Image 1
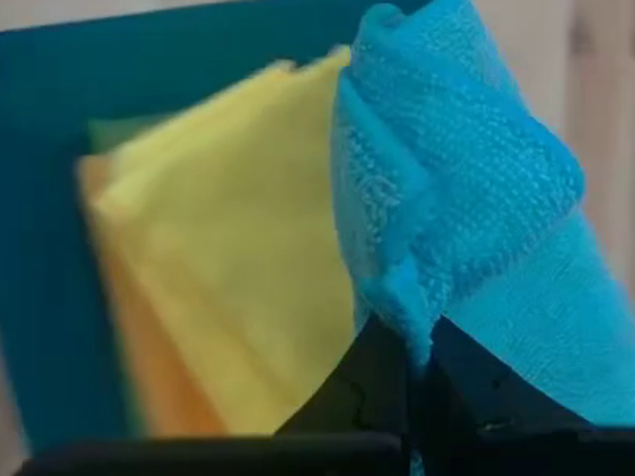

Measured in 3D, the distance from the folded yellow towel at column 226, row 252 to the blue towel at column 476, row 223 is 8.8 cm.
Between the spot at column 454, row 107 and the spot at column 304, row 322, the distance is 8.5 cm.
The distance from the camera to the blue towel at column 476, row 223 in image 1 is 10.4 cm.
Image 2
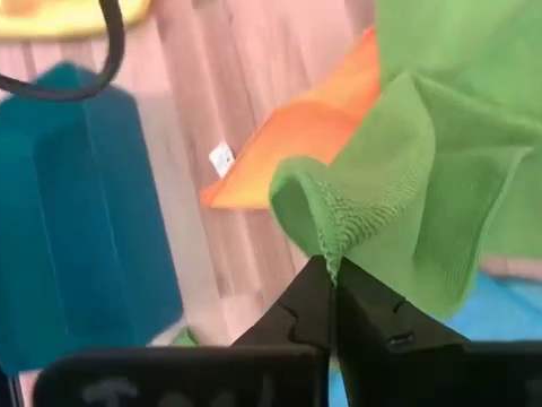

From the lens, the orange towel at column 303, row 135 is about 28.3 cm away.
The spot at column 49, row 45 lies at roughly 42.5 cm from the camera.
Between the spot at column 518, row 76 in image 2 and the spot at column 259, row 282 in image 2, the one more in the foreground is the spot at column 518, row 76 in image 2.
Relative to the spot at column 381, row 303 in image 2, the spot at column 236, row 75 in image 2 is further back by 24.9 cm.
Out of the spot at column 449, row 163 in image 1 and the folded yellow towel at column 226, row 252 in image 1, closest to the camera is the spot at column 449, row 163 in image 1.
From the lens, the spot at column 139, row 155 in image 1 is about 17.1 cm away.
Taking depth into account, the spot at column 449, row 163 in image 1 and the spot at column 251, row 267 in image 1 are 8.2 cm apart.
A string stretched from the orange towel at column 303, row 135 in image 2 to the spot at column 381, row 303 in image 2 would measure 22.2 cm.
